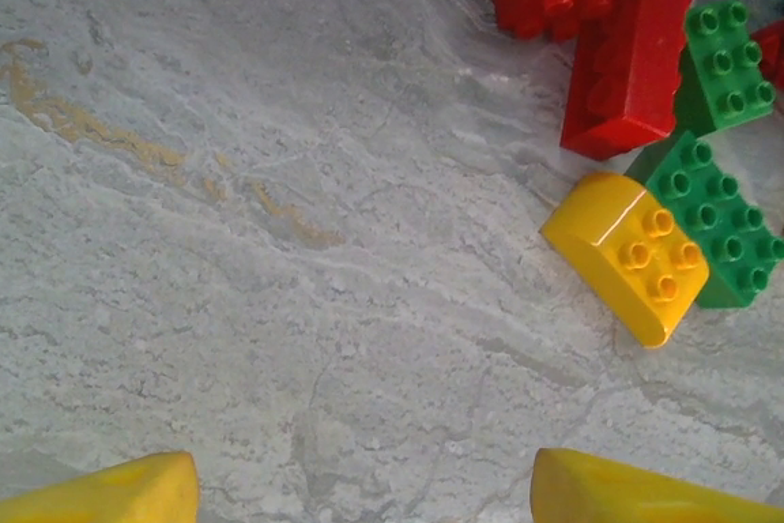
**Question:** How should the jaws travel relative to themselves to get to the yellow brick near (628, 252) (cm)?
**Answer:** right by 8.9 / up by 0.3 / forward by 9.7

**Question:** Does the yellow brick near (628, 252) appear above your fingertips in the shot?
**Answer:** yes

